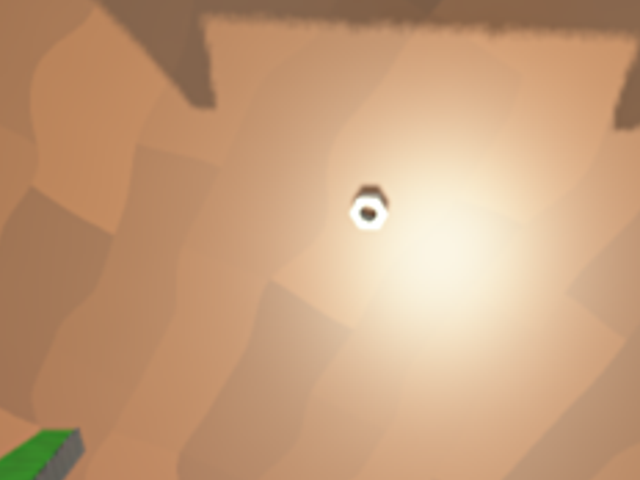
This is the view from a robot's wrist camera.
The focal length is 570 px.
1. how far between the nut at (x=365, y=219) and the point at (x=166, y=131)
around 6.6 cm
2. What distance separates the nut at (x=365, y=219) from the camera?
around 17.9 cm
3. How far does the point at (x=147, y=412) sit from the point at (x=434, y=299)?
around 12.3 cm
